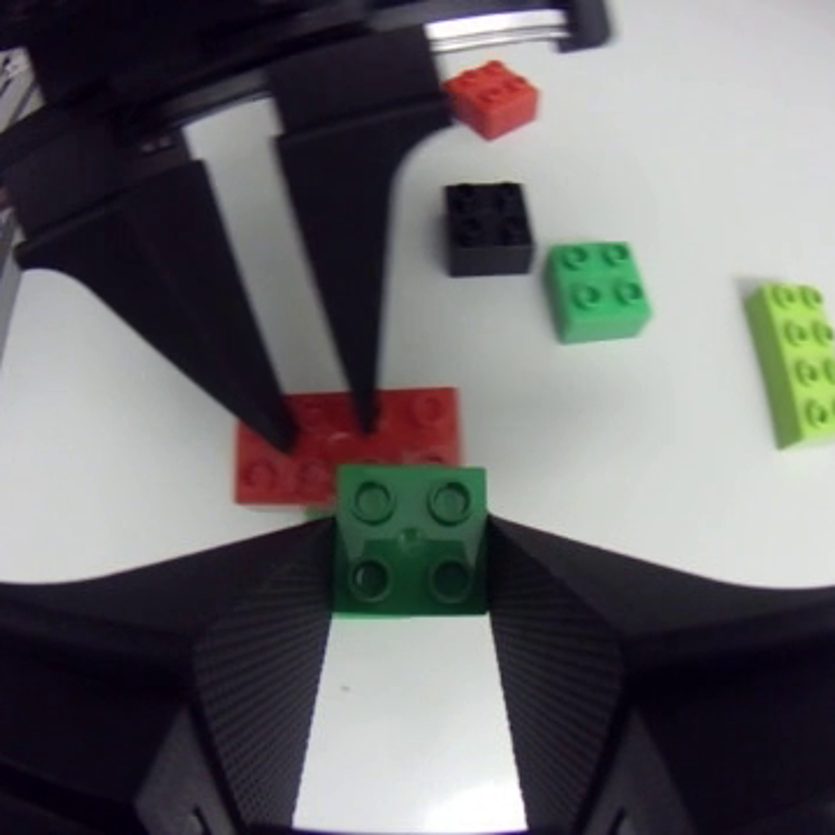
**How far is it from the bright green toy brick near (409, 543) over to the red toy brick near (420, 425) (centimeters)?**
4.2

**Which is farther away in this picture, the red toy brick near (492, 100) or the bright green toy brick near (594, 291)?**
red toy brick

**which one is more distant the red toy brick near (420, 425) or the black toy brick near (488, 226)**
black toy brick

